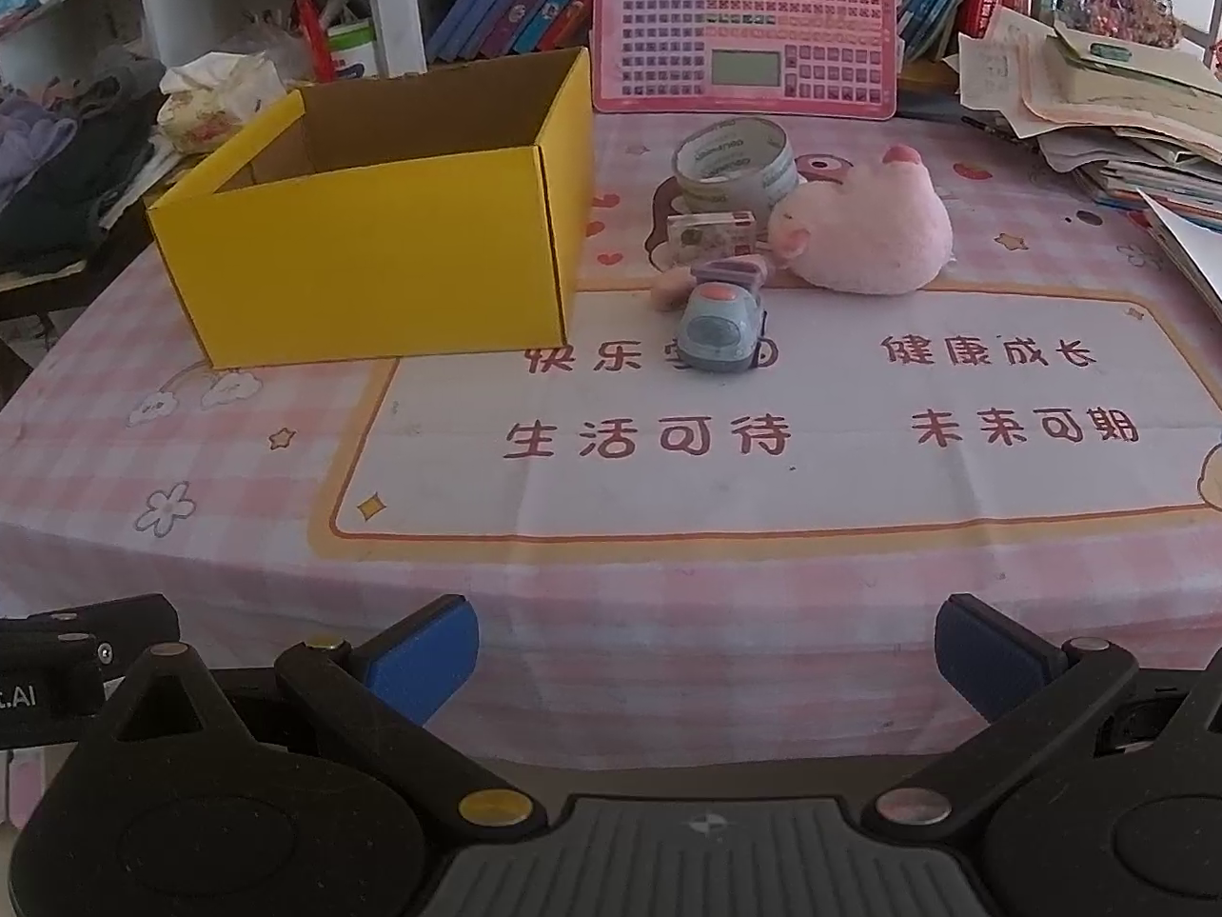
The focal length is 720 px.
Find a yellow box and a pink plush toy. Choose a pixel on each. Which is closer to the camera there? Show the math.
Yellow box: pixel (381, 217), depth ≈ 32.2 cm
Pink plush toy: pixel (877, 234), depth ≈ 38.8 cm
Comparison: 32.2 < 38.8
Answer: yellow box
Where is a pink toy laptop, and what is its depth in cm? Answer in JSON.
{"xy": [708, 14], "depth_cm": 64.7}
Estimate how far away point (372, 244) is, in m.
0.33
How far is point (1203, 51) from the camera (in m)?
0.62
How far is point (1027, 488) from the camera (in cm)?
31.6
